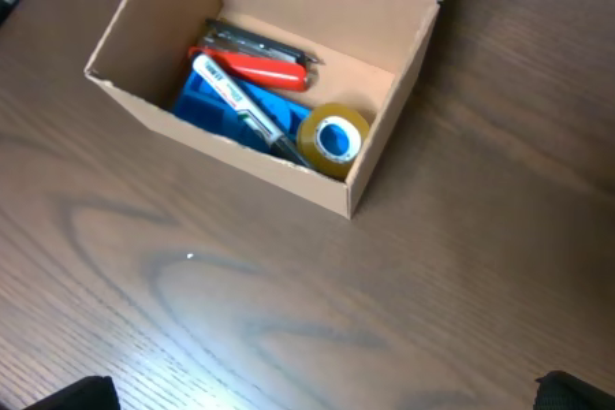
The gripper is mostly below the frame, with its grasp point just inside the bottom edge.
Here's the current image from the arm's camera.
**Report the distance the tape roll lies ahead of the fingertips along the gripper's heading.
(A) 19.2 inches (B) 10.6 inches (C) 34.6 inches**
(B)

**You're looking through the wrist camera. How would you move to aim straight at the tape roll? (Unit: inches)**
Right: 0.3 inches and up: 0.4 inches

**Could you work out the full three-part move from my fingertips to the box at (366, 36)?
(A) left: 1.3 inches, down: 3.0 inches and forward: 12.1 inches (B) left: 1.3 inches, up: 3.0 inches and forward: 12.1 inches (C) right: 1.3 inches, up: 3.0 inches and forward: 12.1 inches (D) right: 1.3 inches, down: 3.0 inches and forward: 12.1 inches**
(C)

